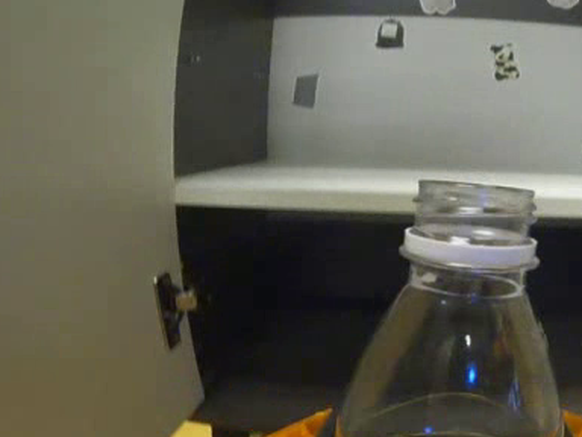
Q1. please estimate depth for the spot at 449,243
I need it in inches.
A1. 3.9 in

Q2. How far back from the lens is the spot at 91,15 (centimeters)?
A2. 22.9 cm

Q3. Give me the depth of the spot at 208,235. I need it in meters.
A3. 0.404 m

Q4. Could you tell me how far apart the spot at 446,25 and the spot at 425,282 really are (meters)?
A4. 0.514 m

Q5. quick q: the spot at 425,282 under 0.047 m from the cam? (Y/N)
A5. N

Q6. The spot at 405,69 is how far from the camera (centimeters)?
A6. 53.7 cm

